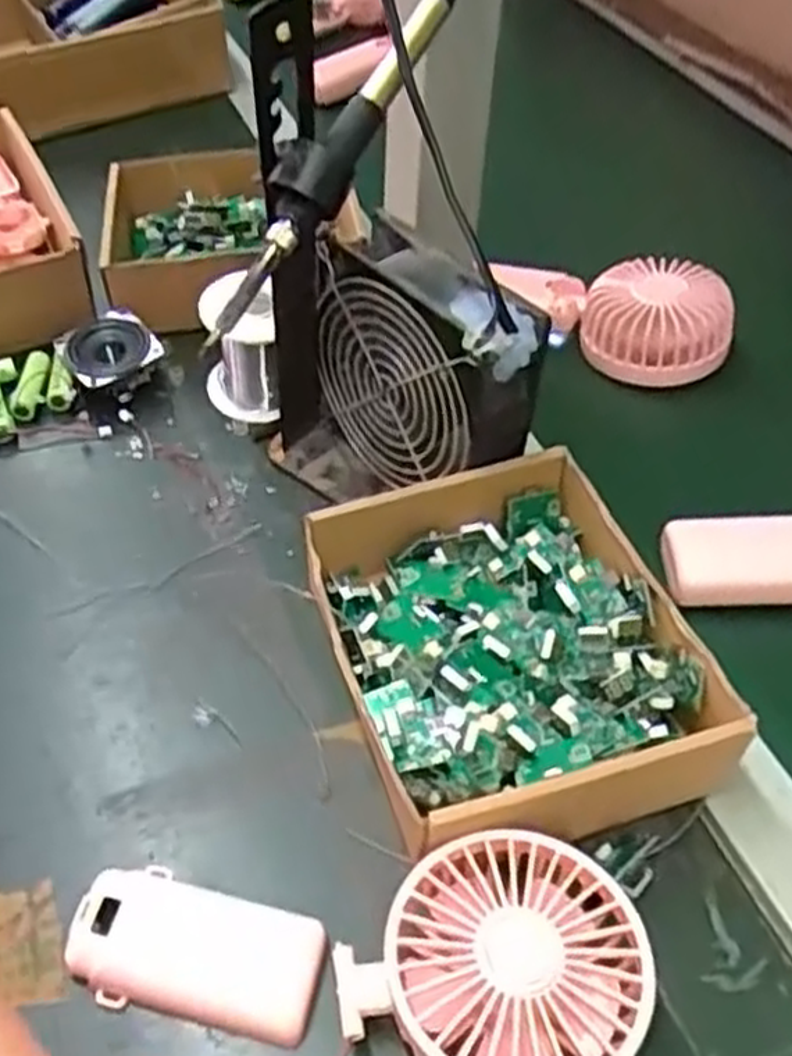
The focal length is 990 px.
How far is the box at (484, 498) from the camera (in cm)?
43.9
